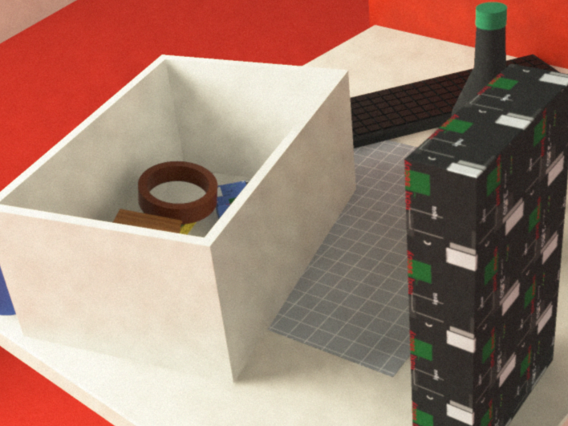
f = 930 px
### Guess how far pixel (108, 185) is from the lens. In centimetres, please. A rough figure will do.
about 113 cm

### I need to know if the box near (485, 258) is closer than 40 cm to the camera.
no

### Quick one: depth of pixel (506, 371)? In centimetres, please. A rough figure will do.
about 81 cm

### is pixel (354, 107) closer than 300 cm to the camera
yes

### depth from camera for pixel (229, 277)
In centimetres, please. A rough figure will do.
about 89 cm

